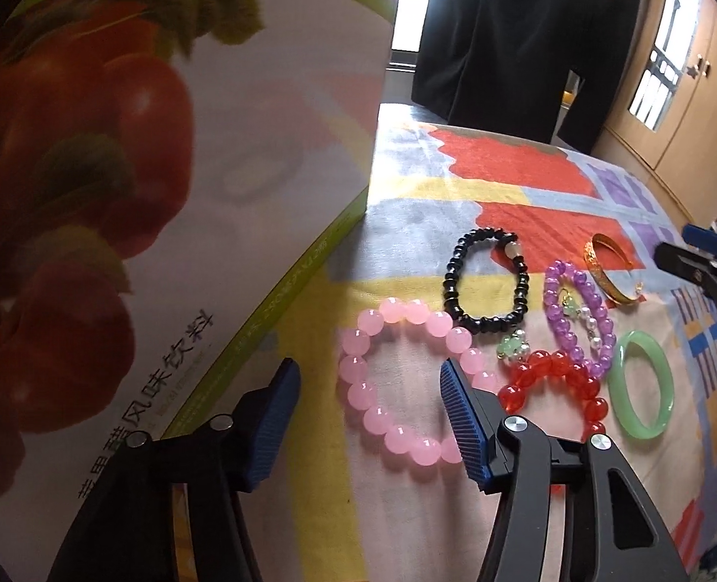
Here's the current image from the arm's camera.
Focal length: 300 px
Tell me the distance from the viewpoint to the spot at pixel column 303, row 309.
about 143 mm
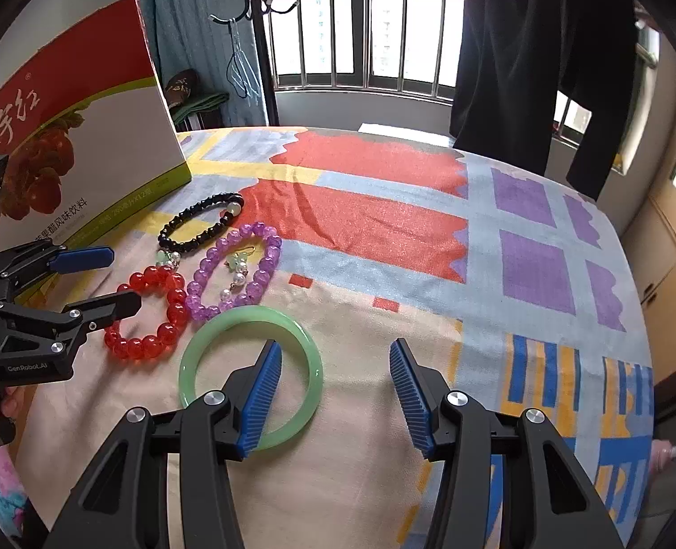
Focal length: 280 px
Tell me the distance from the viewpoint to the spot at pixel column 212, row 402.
about 73 mm
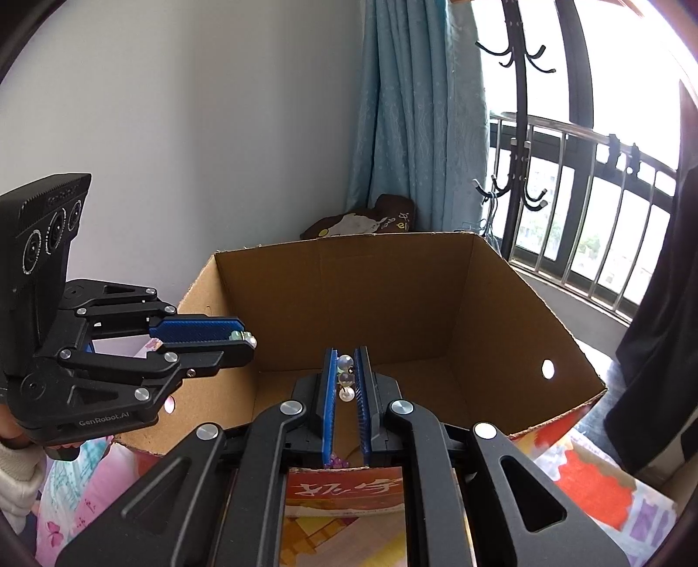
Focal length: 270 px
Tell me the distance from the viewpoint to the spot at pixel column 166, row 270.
about 774 mm
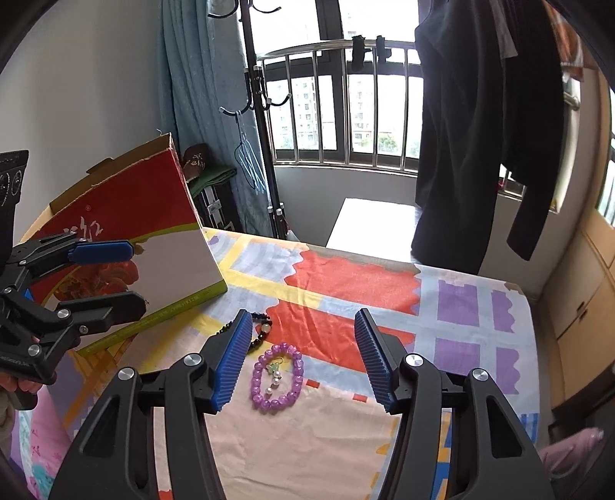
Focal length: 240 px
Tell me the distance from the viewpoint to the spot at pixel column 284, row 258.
about 366 mm
